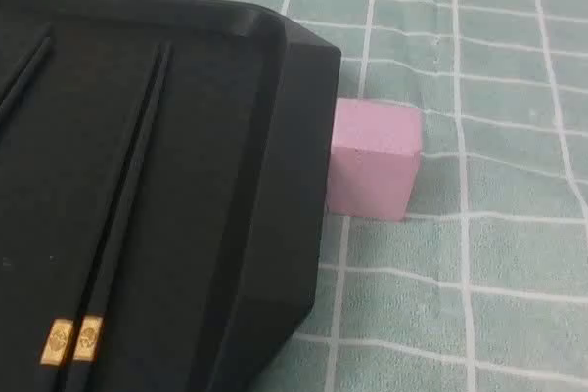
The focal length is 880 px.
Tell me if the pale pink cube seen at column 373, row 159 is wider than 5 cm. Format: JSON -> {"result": false}
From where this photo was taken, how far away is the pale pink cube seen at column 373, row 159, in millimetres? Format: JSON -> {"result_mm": 345}
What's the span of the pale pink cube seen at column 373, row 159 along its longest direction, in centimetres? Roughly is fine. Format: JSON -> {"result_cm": 5}
